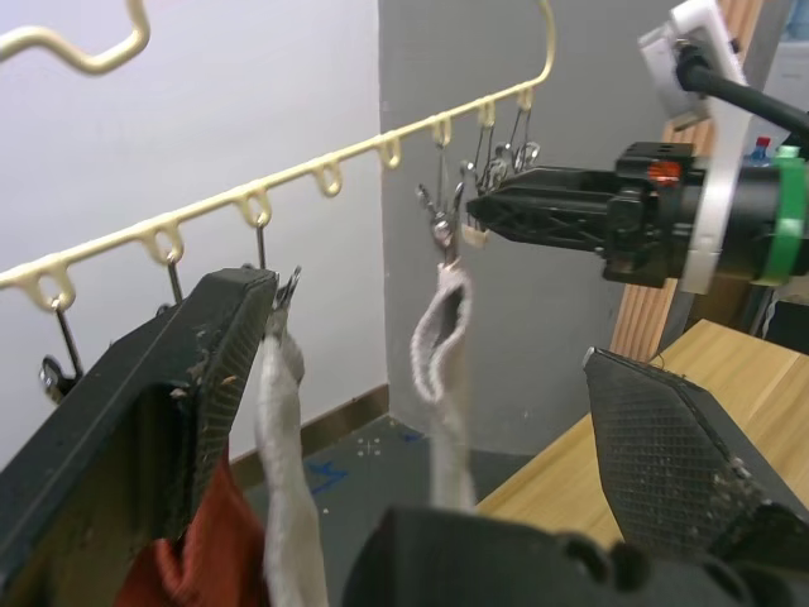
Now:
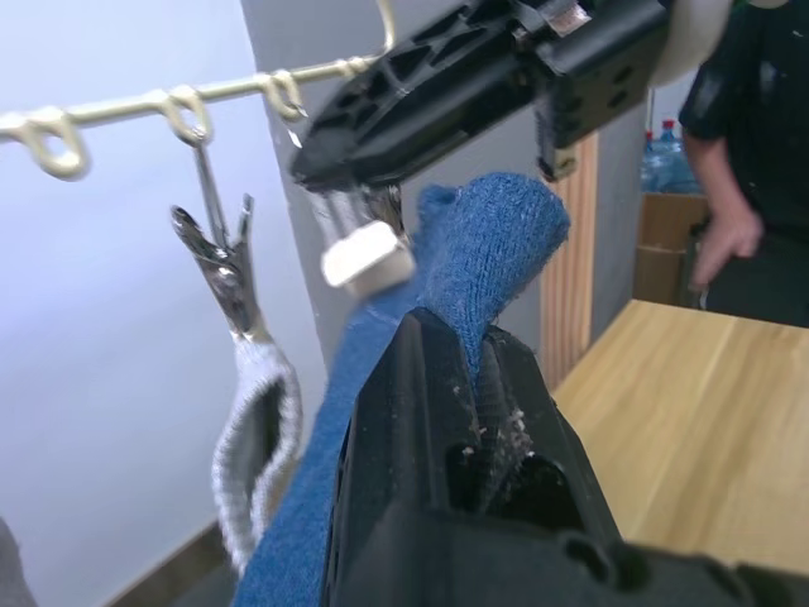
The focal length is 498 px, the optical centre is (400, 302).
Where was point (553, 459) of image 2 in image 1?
on the gripper
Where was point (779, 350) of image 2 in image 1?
out of view
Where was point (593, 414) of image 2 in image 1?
hidden
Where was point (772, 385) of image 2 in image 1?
out of view
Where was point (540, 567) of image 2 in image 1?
on the gripper
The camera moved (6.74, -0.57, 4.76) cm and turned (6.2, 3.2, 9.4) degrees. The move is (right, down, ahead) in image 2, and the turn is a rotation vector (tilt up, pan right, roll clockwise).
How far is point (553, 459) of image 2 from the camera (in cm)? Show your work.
Same point in image 1: it moves with the camera, so can't triangulate
Estimated depth ≈ 6.0 cm
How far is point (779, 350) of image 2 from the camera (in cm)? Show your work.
Same point in image 1: out of view, so can't triangulate
Estimated depth ≈ 35.0 cm
